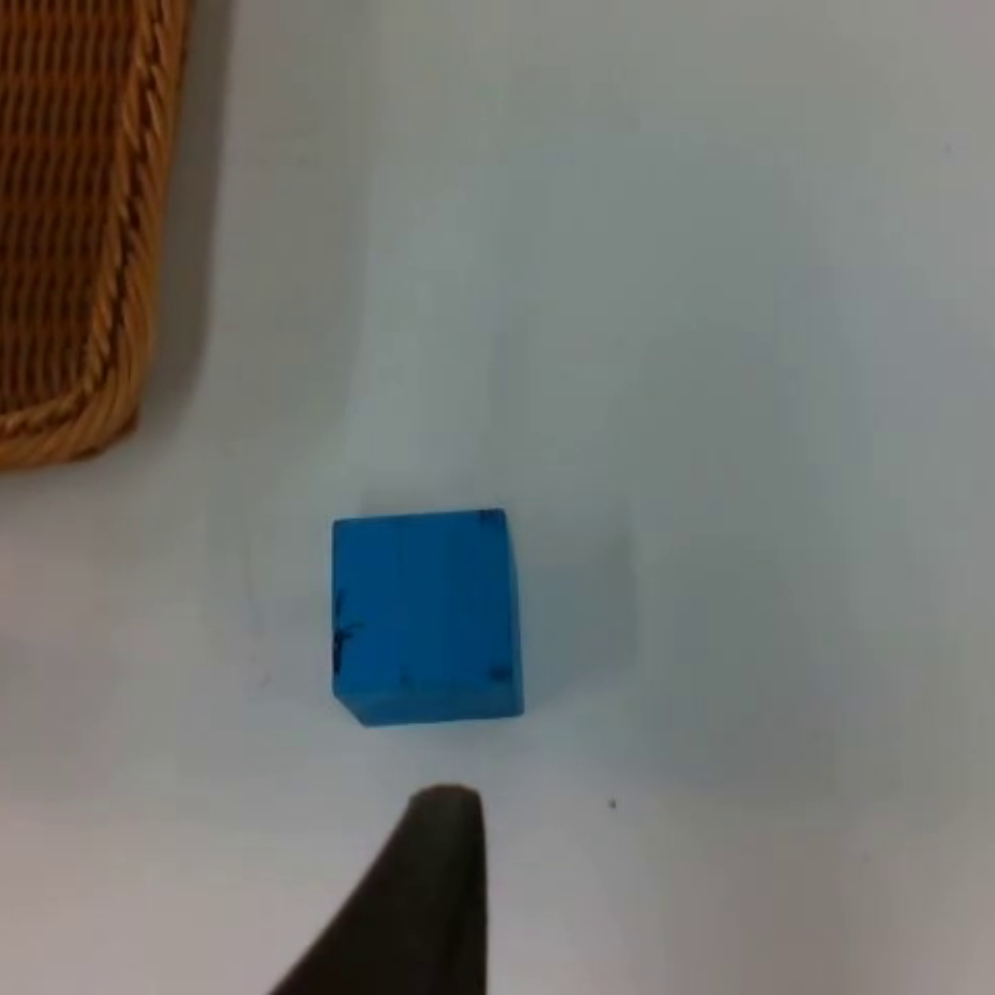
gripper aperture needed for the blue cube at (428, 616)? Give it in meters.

0.050 meters.

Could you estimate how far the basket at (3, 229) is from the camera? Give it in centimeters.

43.2 centimeters.

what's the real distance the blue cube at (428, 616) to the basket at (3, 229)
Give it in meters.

0.216 meters.

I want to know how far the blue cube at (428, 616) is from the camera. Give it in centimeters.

34.2 centimeters.

